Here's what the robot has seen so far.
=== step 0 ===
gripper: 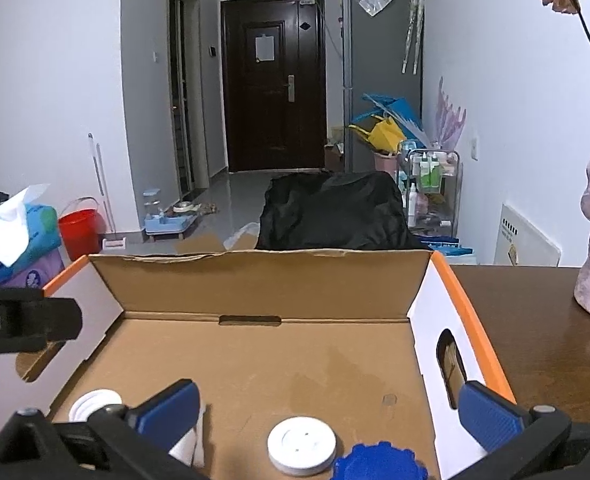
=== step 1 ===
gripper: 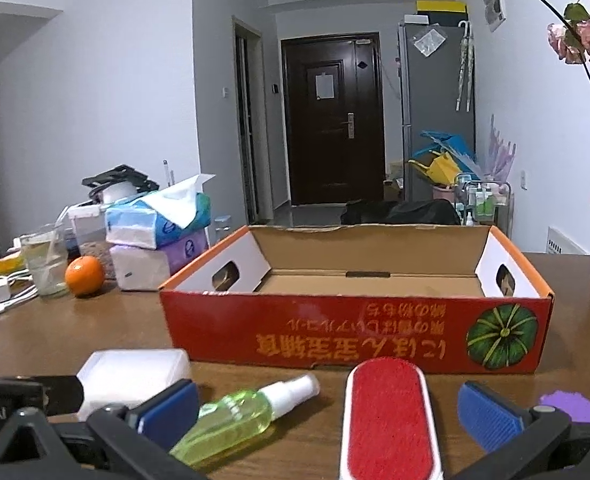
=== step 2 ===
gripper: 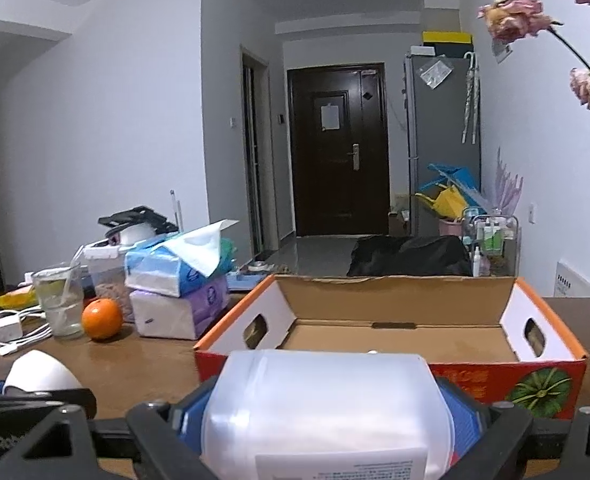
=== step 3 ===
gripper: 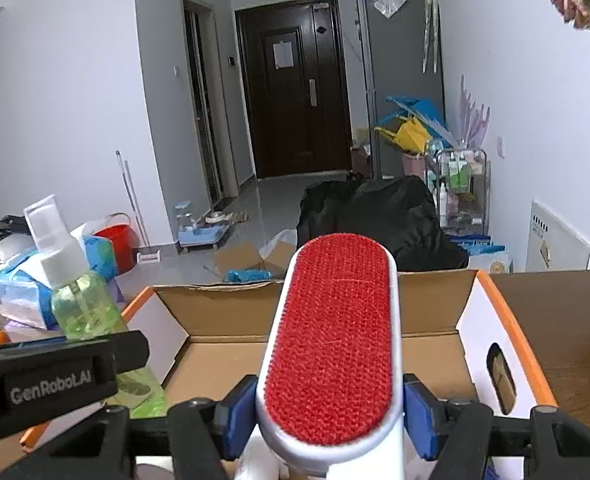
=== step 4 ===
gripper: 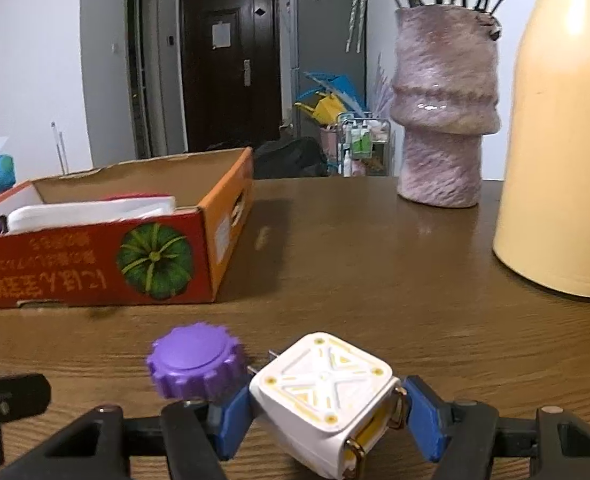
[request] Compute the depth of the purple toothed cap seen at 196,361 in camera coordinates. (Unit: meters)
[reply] 0.20
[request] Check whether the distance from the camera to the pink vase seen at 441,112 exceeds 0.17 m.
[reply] yep
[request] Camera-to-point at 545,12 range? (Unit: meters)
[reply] 0.22
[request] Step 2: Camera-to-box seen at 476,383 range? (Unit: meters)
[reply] 0.26
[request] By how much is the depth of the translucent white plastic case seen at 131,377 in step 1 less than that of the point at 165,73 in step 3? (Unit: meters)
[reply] 2.46
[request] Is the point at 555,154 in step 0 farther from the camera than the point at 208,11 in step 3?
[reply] nope
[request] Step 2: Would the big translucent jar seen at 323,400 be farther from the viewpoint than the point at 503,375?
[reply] nope
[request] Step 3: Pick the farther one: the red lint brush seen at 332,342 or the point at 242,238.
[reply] point at 242,238
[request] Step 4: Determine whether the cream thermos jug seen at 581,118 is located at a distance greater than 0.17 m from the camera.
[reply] yep
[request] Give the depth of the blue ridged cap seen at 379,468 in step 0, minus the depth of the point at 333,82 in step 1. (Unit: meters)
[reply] -4.31
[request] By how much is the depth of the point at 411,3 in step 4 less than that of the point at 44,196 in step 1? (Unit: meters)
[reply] 2.80
